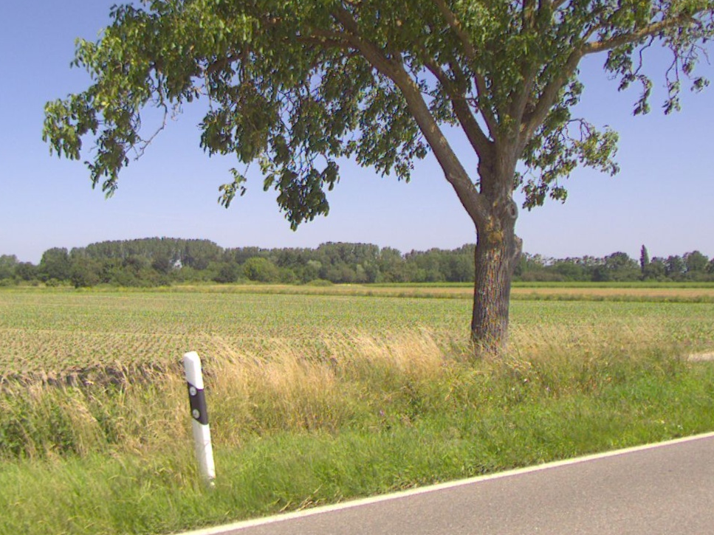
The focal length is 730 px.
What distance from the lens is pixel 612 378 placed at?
411 inches

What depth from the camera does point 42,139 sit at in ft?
27.3

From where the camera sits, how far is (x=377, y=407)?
845 centimetres

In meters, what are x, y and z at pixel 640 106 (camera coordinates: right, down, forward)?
(5.20, -2.90, 14.69)

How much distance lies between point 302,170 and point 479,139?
291 centimetres

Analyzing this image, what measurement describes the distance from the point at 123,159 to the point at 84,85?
107 centimetres

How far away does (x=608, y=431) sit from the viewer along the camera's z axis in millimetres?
7674

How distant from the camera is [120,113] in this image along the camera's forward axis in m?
8.10

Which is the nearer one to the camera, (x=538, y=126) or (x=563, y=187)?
(x=538, y=126)

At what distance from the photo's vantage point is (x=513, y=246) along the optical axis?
1226 centimetres

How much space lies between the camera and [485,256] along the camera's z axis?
12.1m

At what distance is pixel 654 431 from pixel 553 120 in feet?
32.7

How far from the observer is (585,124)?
16.3 m

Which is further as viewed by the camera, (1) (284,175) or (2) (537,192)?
(2) (537,192)

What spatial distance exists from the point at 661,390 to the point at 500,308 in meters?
3.06

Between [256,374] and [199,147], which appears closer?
[256,374]

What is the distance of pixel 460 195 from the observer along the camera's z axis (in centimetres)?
1195

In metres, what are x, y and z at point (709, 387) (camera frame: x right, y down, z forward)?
(4.09, 1.36, 9.46)

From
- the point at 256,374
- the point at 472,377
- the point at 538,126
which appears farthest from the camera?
the point at 538,126

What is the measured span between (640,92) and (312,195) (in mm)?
6954

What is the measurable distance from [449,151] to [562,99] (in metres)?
3.84

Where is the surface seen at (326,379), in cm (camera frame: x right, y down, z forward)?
(-33, 112, 761)

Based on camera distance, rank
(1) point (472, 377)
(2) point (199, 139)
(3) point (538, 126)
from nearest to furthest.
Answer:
(1) point (472, 377)
(2) point (199, 139)
(3) point (538, 126)
